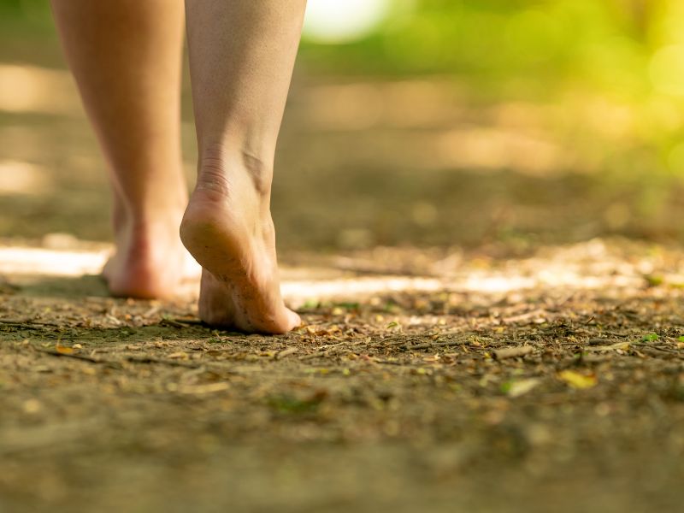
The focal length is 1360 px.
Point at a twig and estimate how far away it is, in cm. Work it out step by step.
Pixel: (80, 357)
Edges: (34, 348), (120, 365)
Apparent size = √((120 - 34)² + (365 - 348)²) = 88 px
True size ≈ 7.5 cm
Distance from the camera = focal length × true size / apparent size = 1360 × 7.5 / 88 = 115.9 cm
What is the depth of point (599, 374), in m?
1.123
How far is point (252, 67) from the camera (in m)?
1.229
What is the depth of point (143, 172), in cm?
151.0
